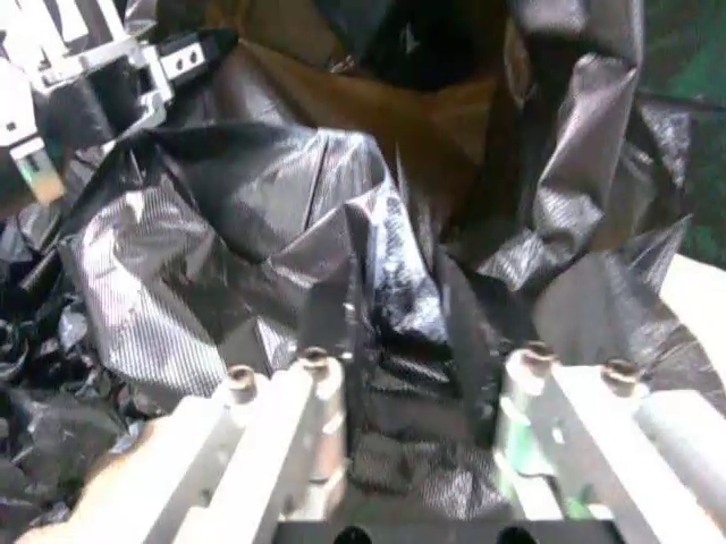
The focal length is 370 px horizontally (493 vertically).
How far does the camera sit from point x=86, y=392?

About 65.4 cm.

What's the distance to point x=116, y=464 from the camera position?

Close to 63.6 cm.

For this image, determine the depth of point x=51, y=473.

Roughly 61.0 cm.

